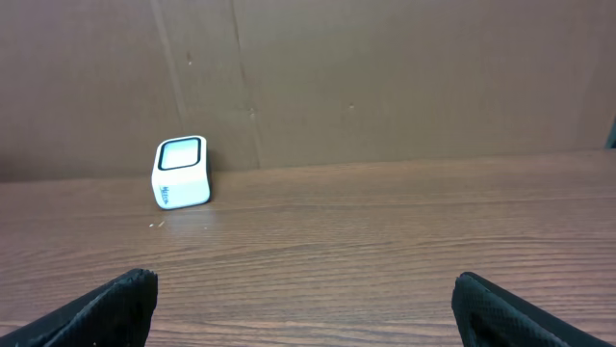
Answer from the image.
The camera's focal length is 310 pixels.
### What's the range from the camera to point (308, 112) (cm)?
Its depth is about 59.6cm.

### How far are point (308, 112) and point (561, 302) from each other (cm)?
Estimated: 45.2cm.

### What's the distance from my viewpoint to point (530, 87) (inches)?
About 21.3in.

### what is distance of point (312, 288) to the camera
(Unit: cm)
Around 33.9cm.

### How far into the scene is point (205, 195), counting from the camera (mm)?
About 527mm.

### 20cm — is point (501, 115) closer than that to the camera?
No.

